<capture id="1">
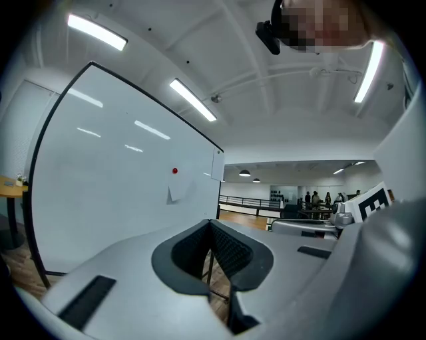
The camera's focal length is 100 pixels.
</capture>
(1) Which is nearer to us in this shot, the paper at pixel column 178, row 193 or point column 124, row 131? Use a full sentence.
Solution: Between the paper at pixel column 178, row 193 and point column 124, row 131, the lens is nearest to point column 124, row 131.
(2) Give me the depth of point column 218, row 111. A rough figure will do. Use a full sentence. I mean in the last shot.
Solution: In camera coordinates, point column 218, row 111 has a depth of 231 centimeters.
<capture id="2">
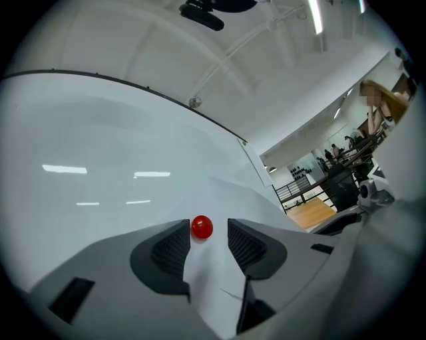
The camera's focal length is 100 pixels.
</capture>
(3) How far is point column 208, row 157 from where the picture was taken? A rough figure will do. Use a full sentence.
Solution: The camera sees point column 208, row 157 at a depth of 22 centimeters.
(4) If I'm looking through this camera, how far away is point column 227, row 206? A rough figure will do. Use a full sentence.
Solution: Measured from the camera, point column 227, row 206 is 18 centimeters away.
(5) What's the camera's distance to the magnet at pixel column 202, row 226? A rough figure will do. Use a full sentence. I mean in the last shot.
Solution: The range from the camera to the magnet at pixel column 202, row 226 is 11 centimeters.
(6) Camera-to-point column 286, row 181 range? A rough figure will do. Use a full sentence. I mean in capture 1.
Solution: In camera coordinates, point column 286, row 181 has a depth of 446 centimeters.
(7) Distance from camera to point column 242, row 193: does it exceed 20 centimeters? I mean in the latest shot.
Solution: Yep
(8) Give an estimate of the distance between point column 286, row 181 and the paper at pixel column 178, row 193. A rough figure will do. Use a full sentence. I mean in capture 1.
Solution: Measured in 3D, the distance from point column 286, row 181 to the paper at pixel column 178, row 193 is 557 centimeters.
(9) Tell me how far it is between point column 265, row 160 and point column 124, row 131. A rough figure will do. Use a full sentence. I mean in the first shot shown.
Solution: Measured point to point, point column 265, row 160 and point column 124, row 131 are 298 centimeters apart.
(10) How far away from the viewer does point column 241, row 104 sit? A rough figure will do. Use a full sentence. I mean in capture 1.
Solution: The distance from the camera to point column 241, row 104 is 204 centimeters.
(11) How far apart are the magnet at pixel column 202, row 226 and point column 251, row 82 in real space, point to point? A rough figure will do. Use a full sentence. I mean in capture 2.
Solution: distance from the magnet at pixel column 202, row 226 to point column 251, row 82 is roughly 258 centimeters
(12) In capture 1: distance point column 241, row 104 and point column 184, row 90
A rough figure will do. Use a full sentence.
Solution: The direct distance between point column 241, row 104 and point column 184, row 90 works out to 134 centimeters.
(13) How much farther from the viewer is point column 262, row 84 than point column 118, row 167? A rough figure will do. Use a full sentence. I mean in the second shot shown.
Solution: Measured from the camera, point column 262, row 84 sits behind point column 118, row 167 by 166 centimeters.
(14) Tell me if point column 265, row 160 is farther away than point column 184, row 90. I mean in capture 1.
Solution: Yep
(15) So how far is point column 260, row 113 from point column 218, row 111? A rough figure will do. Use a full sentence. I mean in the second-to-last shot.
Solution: In the real scene, point column 260, row 113 and point column 218, row 111 are separated by 109 centimeters, point to point.
